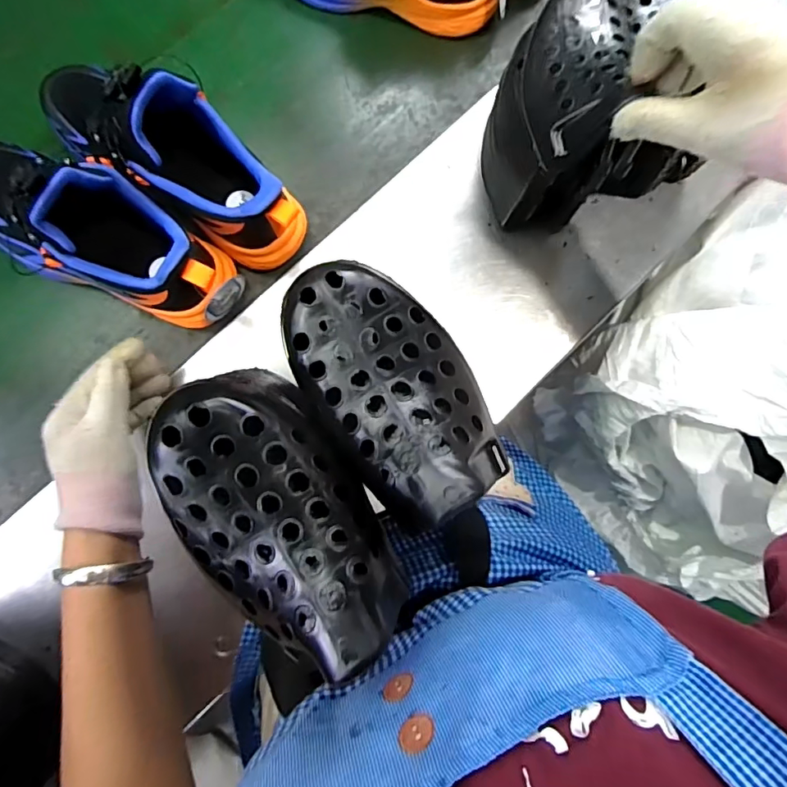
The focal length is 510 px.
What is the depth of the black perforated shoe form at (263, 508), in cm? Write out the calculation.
Edges: (185, 384), (371, 661)
Physical span ≈ 14.9 cm
Span in the image = √((371 - 185)² + (661 - 384)²) = 334 px
Distance from the camera = focal length · physical span / span in the image = 510 · 14.9 / 334 = 22.8 cm
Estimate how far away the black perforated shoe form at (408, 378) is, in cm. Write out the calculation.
Edges: (305, 270), (470, 506)
Physical span ≈ 14.0 cm
Span in the image = √((470 - 305)² + (506 - 270)²) = 288 px
Distance from the camera = focal length · physical span / span in the image = 510 · 14.0 / 288 = 24.8 cm
